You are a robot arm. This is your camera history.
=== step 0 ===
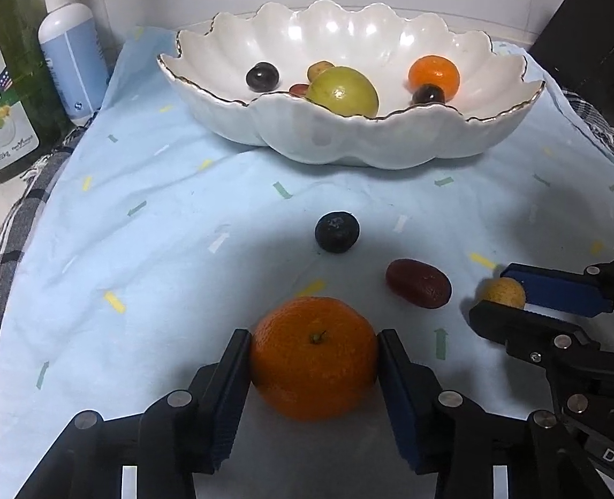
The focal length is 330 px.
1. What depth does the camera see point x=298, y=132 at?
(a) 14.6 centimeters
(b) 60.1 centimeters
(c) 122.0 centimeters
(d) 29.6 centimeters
a
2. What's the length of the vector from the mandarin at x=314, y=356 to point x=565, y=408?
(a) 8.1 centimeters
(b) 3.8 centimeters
a
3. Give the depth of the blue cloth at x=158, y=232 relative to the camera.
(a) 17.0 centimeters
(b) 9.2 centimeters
a
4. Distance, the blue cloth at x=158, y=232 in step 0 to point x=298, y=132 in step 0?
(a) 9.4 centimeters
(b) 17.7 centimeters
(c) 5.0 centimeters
a
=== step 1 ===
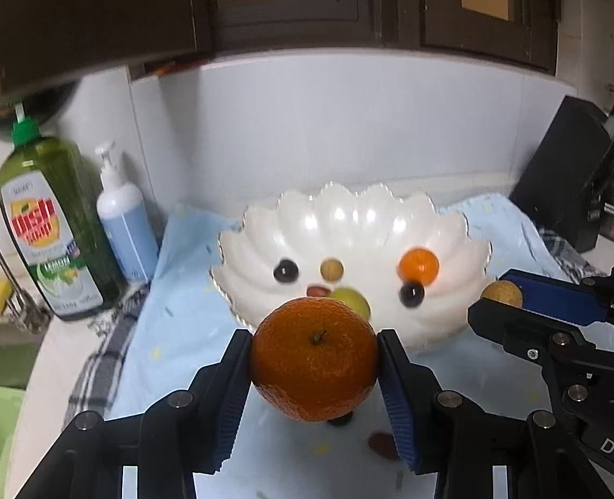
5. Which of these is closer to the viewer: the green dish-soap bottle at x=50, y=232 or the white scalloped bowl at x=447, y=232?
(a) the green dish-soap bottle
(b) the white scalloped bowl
a
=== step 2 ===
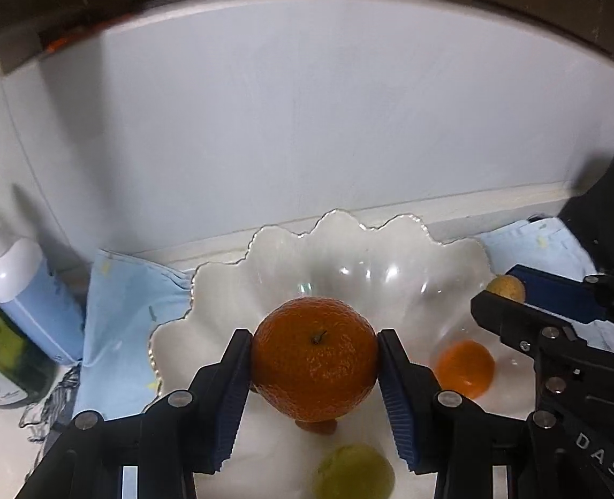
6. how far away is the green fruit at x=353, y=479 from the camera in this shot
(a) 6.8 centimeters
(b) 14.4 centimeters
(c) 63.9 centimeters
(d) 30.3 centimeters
b
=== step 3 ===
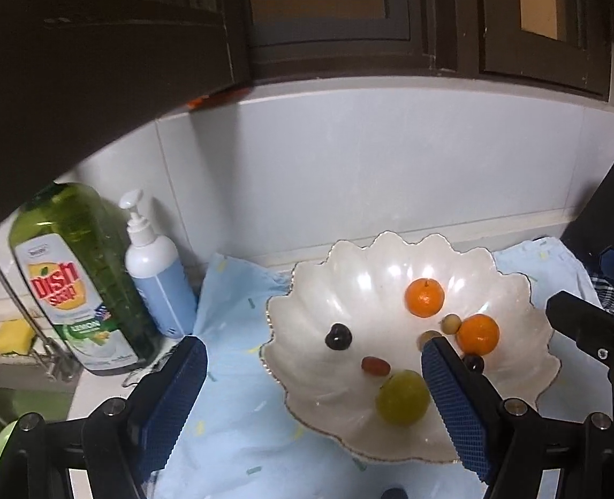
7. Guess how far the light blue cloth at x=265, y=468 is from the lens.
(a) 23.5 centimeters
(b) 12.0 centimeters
a
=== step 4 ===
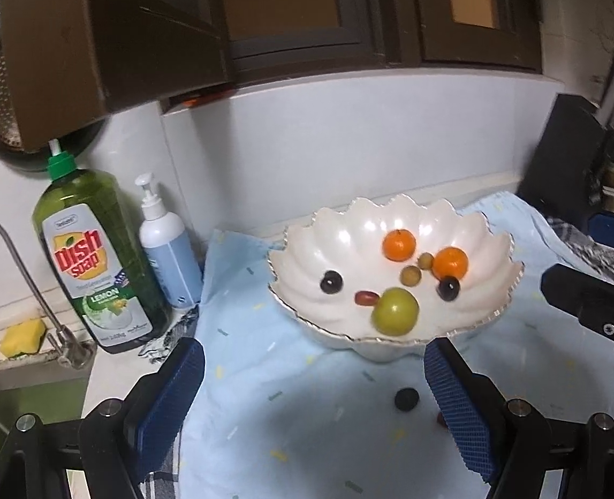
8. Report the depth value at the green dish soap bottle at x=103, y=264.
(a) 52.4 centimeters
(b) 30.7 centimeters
b
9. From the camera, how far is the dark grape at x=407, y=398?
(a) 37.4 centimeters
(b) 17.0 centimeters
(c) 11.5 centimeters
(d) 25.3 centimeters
d
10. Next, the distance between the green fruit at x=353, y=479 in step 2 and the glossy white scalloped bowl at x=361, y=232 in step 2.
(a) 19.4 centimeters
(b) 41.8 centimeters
a
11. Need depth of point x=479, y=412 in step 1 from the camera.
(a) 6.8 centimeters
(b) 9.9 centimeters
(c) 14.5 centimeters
a
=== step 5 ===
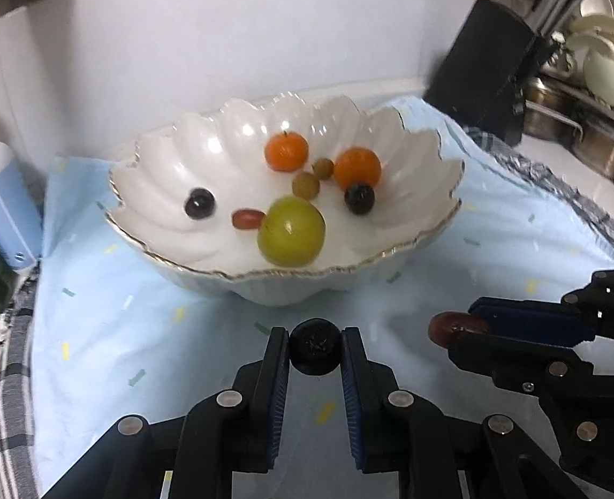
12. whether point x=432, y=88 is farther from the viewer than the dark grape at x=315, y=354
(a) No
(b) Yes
b
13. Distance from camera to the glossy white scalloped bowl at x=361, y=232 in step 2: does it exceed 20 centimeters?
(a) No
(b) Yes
b
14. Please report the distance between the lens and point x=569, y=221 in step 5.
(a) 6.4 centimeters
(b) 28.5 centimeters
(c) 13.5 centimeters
b
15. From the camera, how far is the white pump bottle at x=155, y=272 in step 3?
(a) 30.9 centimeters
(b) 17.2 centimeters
a
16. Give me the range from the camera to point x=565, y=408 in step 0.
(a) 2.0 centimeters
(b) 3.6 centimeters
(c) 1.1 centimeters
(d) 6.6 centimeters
d
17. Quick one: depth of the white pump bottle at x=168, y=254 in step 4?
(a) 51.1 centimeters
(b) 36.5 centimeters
b
